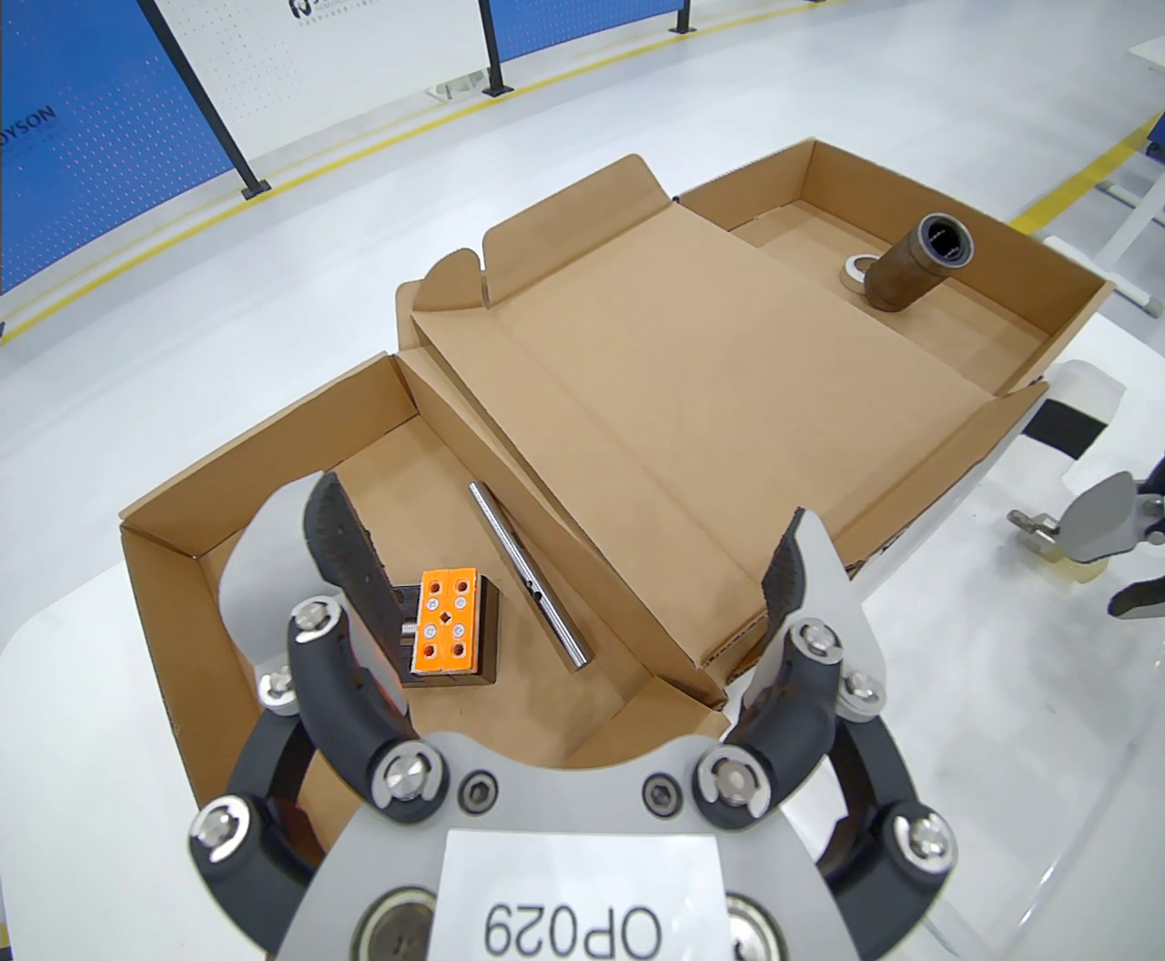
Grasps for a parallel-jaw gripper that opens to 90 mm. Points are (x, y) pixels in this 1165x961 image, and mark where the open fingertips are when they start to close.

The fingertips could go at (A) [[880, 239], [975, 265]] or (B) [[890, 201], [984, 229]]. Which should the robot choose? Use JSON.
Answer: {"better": "A", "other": "misses"}

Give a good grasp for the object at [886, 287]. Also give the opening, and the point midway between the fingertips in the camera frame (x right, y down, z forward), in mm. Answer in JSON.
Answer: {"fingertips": [[889, 241], [966, 282]], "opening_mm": 72, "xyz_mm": [308, -194, 352]}

